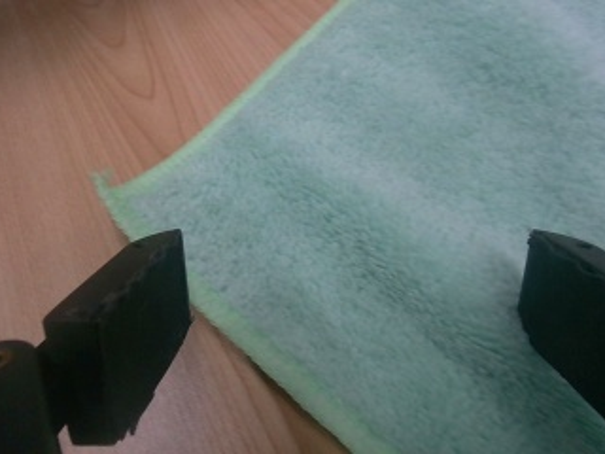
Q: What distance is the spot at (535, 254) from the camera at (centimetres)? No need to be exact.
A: 8 centimetres, roughly.
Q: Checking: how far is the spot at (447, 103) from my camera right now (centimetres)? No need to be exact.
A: It's 14 centimetres away.
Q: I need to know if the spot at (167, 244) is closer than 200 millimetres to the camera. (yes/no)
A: yes
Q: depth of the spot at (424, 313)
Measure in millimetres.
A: Estimated at 112 millimetres.
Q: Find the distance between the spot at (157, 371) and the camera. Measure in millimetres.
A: 81 millimetres or so.
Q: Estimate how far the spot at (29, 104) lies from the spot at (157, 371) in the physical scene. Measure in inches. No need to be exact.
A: I'd say 6 inches.
